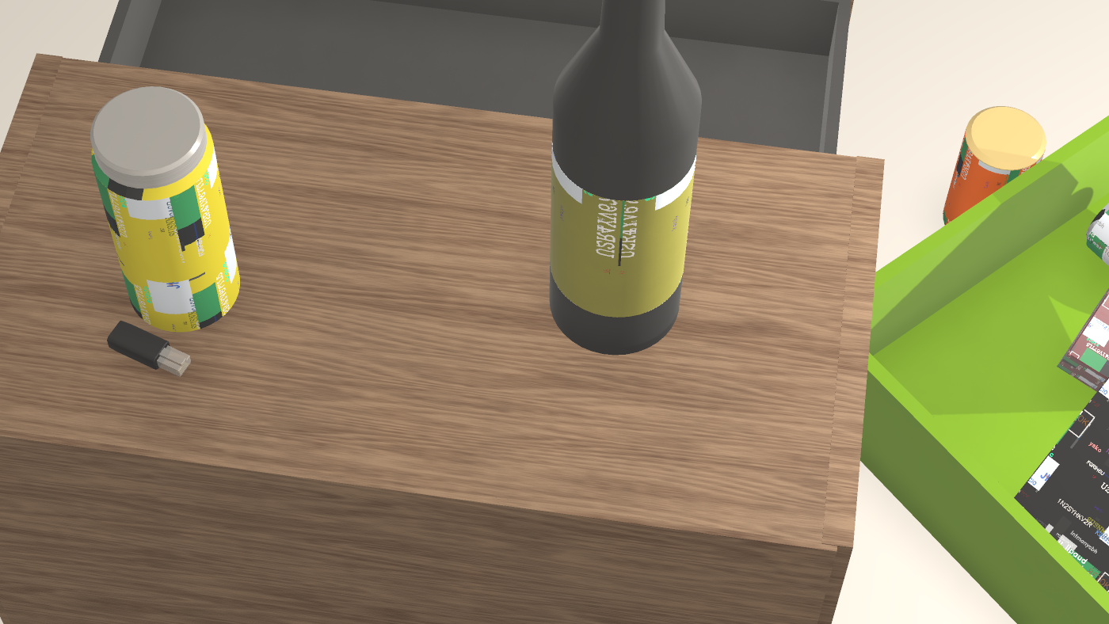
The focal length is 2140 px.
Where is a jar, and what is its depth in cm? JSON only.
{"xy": [165, 207], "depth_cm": 112.5}
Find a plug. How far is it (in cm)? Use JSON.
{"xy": [147, 348], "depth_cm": 121.2}
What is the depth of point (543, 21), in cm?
147.6
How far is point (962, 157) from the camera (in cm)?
176.8
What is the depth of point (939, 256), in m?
1.709
